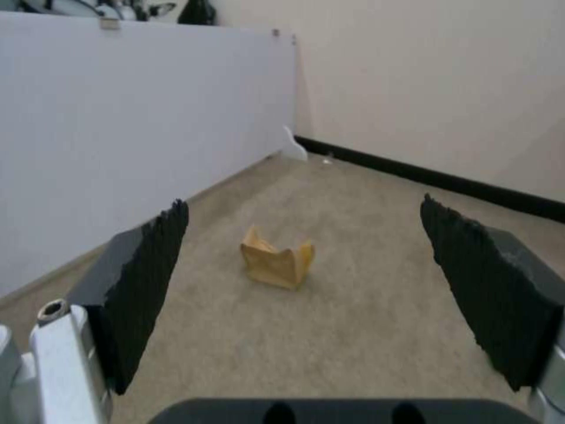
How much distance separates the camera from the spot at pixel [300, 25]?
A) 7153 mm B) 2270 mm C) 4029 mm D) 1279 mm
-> D
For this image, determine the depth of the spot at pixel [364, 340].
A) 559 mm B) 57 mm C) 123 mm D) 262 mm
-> A
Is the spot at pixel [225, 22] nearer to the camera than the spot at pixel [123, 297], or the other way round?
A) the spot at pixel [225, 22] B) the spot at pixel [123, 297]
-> B
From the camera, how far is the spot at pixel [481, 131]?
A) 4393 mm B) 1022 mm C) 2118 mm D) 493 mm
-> B
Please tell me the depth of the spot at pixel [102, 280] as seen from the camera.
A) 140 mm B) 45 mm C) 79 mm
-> C
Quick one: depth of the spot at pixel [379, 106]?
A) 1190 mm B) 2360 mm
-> A
